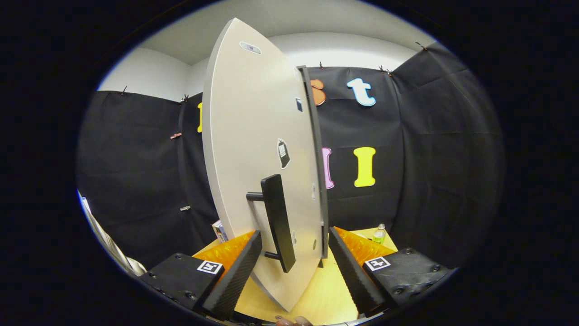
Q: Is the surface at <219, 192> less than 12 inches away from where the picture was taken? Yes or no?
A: Yes
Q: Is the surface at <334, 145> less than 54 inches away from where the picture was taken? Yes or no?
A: Yes
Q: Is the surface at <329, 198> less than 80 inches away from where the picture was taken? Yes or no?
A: Yes
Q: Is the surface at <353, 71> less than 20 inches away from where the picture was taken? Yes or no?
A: No
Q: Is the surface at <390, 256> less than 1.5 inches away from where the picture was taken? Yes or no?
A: No
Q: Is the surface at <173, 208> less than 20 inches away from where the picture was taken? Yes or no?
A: No
